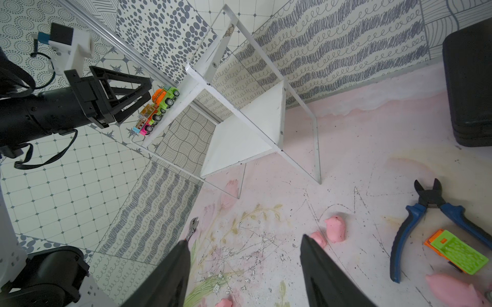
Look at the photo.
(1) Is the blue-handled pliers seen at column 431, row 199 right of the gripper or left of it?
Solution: right
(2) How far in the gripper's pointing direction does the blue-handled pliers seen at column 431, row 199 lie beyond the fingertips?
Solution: approximately 13.3 cm
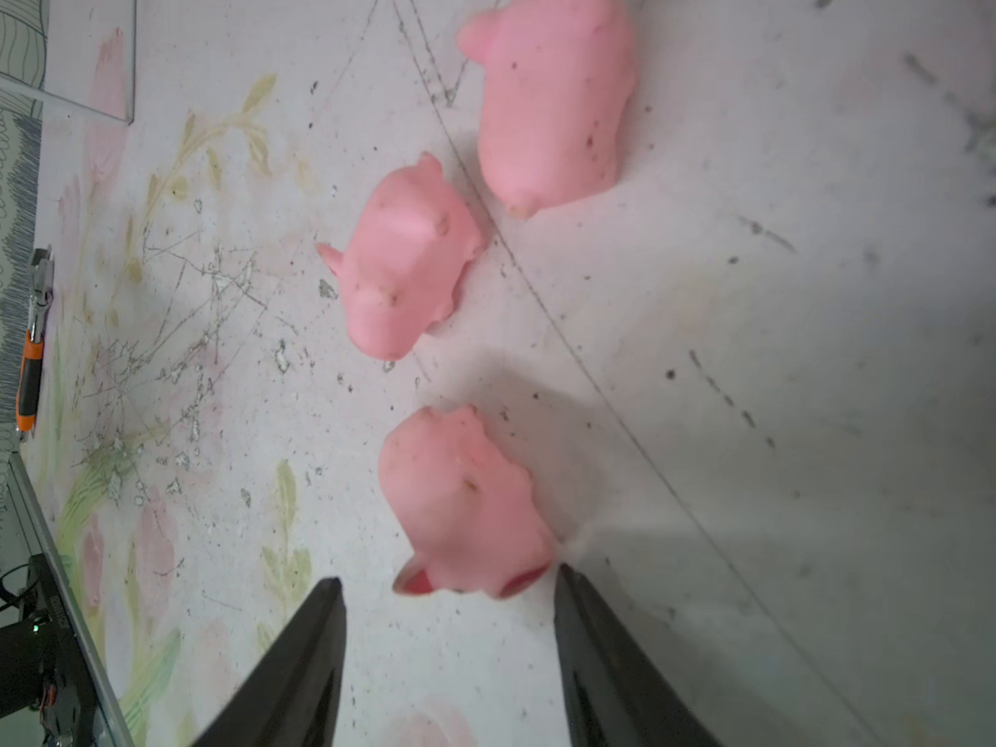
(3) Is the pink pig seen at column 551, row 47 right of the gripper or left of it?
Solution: right
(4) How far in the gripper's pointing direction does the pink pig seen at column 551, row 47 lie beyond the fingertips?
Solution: approximately 3.4 cm
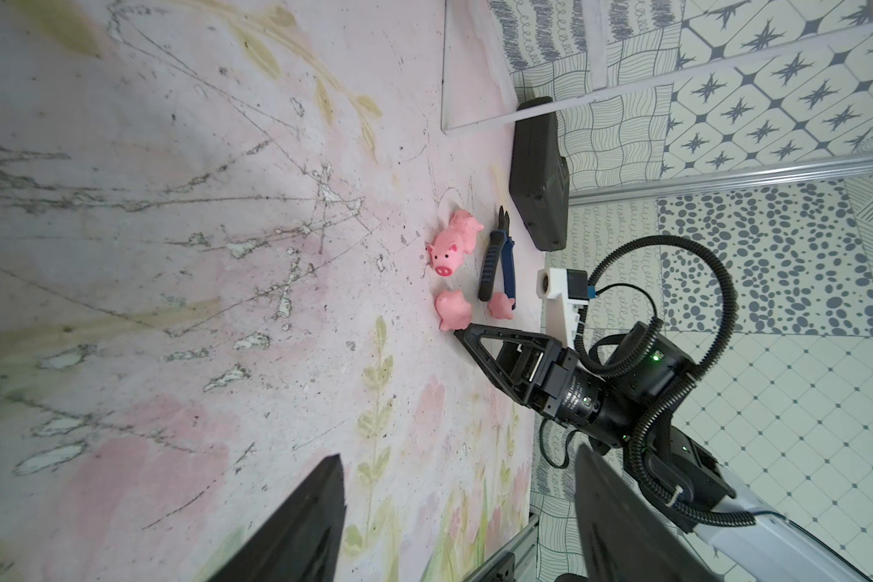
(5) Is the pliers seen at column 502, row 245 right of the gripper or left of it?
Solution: right
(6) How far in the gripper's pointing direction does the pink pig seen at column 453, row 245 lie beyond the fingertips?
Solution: approximately 23.5 cm
